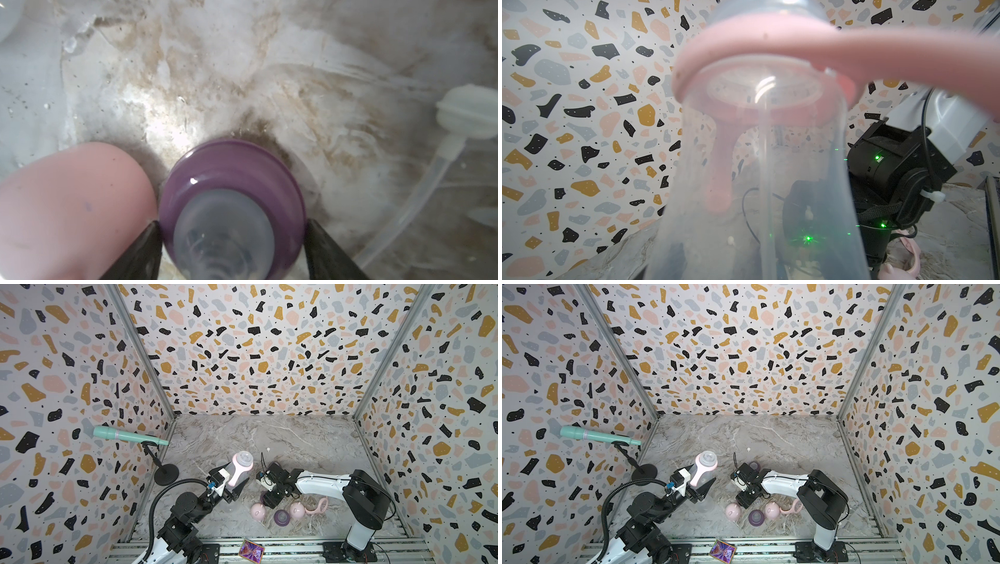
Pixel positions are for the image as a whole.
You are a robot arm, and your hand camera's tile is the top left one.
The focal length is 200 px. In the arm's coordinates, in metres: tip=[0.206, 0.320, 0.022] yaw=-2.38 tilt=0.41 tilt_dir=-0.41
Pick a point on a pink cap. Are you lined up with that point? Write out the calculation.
Pink cap: at (54, 208)
Going straight down, the gripper lands at: (234, 231)
Offset right in the picture ≈ -0.063 m
Offset up in the picture ≈ 0.021 m
Picture right, in the arm's axes = (cos(yaw), sin(yaw)) = (cos(-2.38), sin(-2.38)) = (-0.724, -0.690)
Picture up, in the arm's axes = (-sin(yaw), cos(yaw)) = (0.690, -0.724)
Move = offset right * picture right + offset up * picture up = -0.063 * (-0.724, -0.690) + 0.021 * (0.690, -0.724) = (0.060, 0.028) m
New position = tip + move = (0.206, 0.320) + (0.060, 0.028) = (0.266, 0.348) m
Length of the move = sqrt(0.060^2 + 0.028^2) = 0.066 m
Lined up (within 0.02 m)? 0.066 >= 0.02, so no
